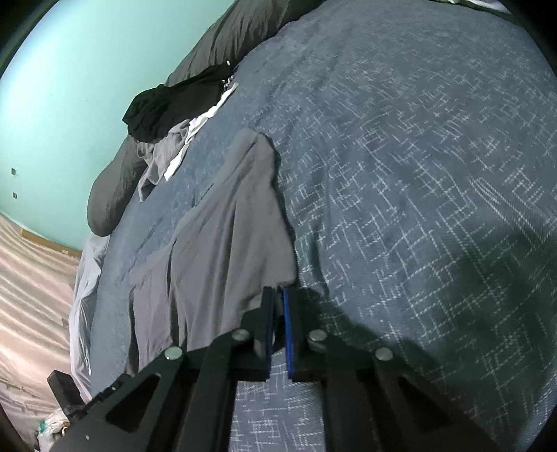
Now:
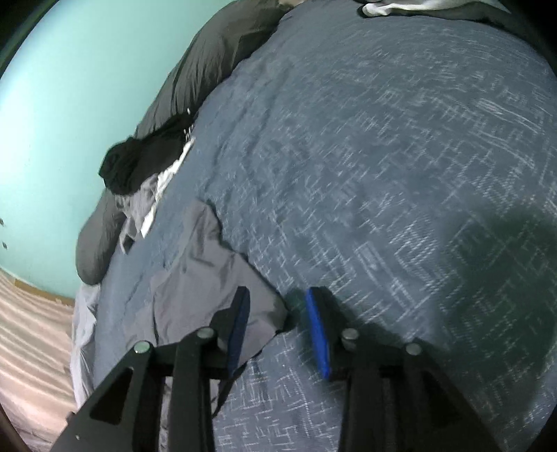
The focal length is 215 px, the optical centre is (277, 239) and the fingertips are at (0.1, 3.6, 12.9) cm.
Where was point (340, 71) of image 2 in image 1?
[418, 35]
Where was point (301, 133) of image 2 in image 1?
[382, 77]
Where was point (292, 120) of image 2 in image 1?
[369, 65]
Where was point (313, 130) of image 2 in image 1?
[397, 76]
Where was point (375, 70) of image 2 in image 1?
[456, 42]
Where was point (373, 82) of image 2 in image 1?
[455, 50]
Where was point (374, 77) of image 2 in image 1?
[455, 47]
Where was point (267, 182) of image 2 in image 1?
[348, 112]
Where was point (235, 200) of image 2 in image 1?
[302, 130]
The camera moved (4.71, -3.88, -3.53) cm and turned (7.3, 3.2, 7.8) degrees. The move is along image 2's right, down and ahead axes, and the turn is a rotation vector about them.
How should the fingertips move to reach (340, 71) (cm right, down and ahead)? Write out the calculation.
Match in image 1: (418, 35)
Lens distortion: too large to triangulate
Depth by eye ≈ 18.8 cm
Right of the camera ≈ 7.5 cm
Down from the camera ≈ -19.8 cm
From the fingertips = (right, down, depth) − fingertips = (7.5, -19.8, 18.8) − (0.1, 3.6, 12.9) = (7.4, -23.4, 5.9) cm
Would closing now pinch that exact spot? no
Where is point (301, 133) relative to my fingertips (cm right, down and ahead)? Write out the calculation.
Match in image 1: (382, 77)
Lens distortion: too large to triangulate
Depth by eye ≈ 19.7 cm
Right of the camera ≈ 2.4 cm
Down from the camera ≈ -10.7 cm
From the fingertips = (right, down, depth) − fingertips = (2.4, -10.7, 19.7) − (0.1, 3.6, 12.9) = (2.3, -14.3, 6.8) cm
Would closing now pinch that exact spot? no
